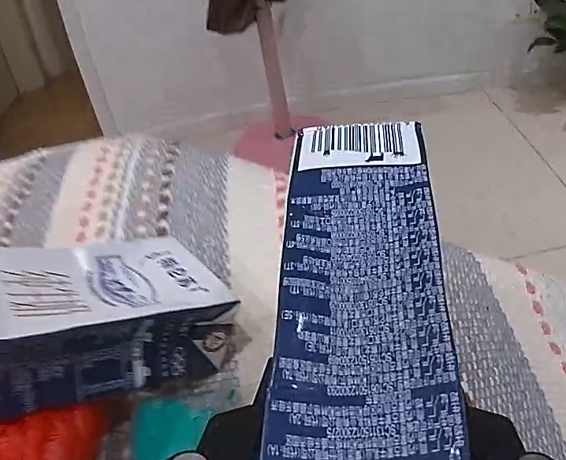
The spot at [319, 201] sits 0.116 meters from the camera.
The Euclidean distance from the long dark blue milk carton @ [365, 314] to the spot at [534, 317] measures 0.152 meters.
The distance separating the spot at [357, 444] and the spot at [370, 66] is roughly 1.791 meters.
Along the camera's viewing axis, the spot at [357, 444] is 0.074 meters out.
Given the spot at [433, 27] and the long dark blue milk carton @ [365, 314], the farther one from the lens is the spot at [433, 27].
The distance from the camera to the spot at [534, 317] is 0.203 meters.
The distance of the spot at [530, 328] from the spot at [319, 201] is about 0.138 meters.
